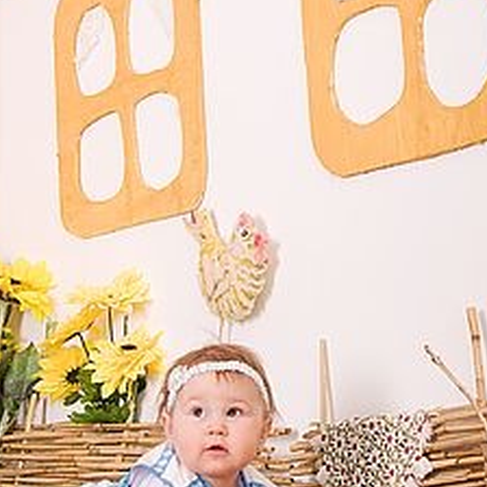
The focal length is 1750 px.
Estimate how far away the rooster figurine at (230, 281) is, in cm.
233.4
